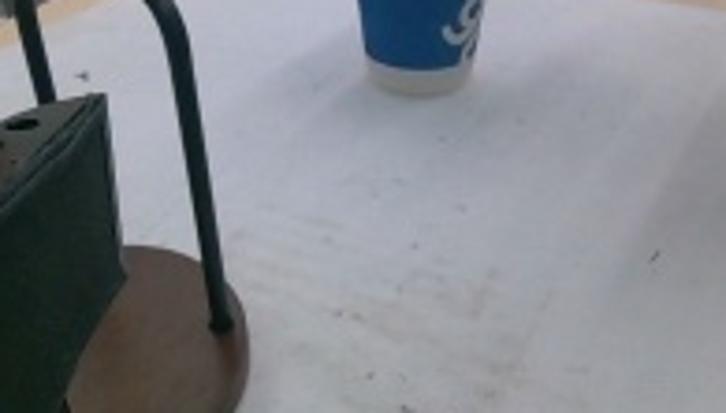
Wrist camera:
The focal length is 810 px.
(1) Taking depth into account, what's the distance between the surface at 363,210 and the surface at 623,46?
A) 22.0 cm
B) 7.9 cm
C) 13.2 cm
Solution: A) 22.0 cm
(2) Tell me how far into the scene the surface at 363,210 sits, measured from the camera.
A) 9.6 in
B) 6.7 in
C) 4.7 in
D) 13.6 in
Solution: D) 13.6 in
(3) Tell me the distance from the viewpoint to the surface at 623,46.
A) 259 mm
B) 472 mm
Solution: B) 472 mm
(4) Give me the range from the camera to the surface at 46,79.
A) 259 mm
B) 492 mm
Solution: A) 259 mm
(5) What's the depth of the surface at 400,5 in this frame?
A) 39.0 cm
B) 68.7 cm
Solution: A) 39.0 cm
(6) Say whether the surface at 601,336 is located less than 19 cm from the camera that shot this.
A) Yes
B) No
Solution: B) No
